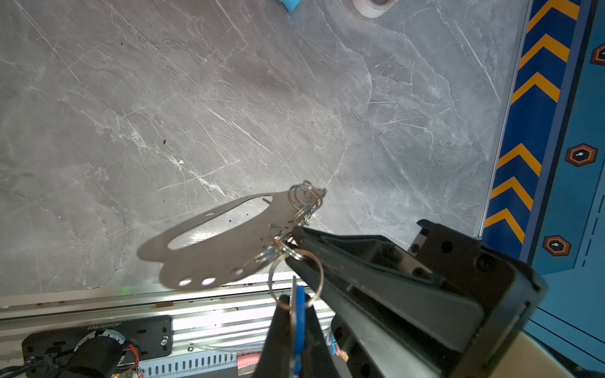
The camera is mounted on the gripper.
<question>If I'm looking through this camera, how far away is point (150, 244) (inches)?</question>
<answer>13.8</answer>
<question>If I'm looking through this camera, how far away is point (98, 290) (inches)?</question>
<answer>13.5</answer>
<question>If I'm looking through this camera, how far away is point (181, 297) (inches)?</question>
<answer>15.3</answer>
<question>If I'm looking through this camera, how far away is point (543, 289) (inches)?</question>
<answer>3.6</answer>
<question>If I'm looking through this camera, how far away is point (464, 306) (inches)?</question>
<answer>3.4</answer>
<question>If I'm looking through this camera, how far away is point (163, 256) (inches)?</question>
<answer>14.1</answer>
